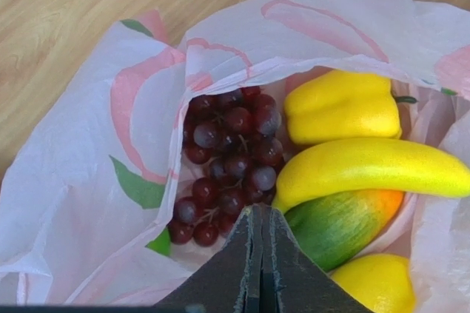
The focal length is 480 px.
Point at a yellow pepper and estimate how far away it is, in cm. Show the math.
Location: (342, 106)
Edge pixels: (284, 110), (396, 101)
Span in the image = sqrt((396 - 284)^2 + (110 - 101)^2) = 112 px
Physical span: about 8.4 cm
Distance from the camera = focal length * physical span / span in the image = 480 * 8.4 / 112 = 36.0 cm
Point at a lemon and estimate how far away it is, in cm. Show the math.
Location: (371, 277)
Edge pixels: (353, 259), (415, 303)
Span in the image = sqrt((415 - 353)^2 + (303 - 259)^2) = 76 px
Physical span: about 5.5 cm
Distance from the camera = focal length * physical span / span in the image = 480 * 5.5 / 76 = 34.7 cm
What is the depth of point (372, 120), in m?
0.35
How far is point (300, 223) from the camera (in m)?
0.36
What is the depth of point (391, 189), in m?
0.36
